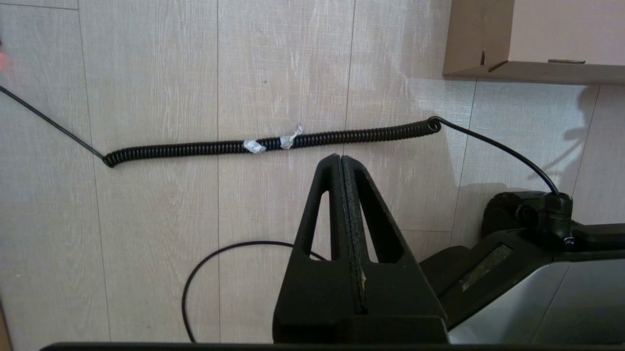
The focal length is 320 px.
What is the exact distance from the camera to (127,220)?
1.815 ft

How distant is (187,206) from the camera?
547 millimetres

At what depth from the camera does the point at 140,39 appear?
485 mm

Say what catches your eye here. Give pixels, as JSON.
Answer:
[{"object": "shoebox", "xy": [537, 34]}]

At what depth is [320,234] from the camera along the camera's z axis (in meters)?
0.563

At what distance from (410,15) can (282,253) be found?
444mm

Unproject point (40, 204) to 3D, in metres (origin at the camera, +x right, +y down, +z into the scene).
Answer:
(-0.476, 0.042, 0.543)

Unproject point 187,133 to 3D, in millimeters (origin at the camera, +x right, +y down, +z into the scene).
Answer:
(-208, -79, 523)

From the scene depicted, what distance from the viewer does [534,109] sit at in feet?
1.673

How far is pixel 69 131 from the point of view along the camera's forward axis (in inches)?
20.23

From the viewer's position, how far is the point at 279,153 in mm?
525

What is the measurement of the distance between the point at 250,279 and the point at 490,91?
1.716 feet

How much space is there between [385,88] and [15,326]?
82.4 cm

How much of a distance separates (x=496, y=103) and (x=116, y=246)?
0.700 m

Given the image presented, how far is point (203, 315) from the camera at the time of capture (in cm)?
60.3
